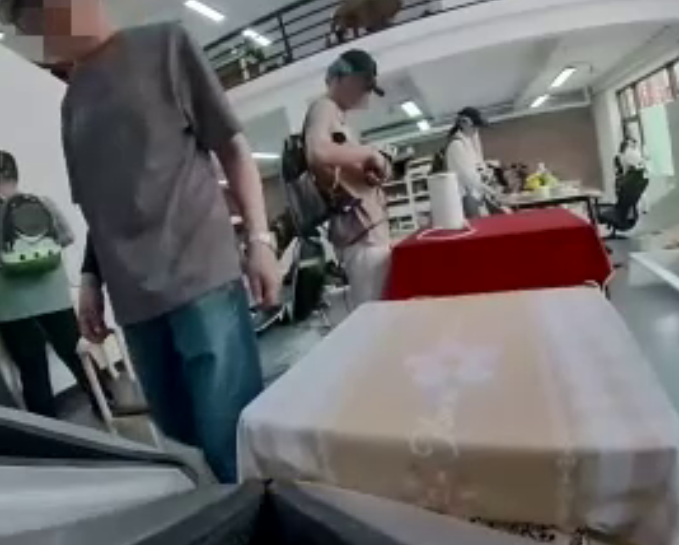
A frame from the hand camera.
the table at [464, 388] depth estimate: 0.57 m
distant one of the point at [380, 439], the point at [578, 108]: the point at [578, 108]
depth to the point at [522, 505]: 0.43 m
measured depth of the point at [31, 250]: 1.54 m
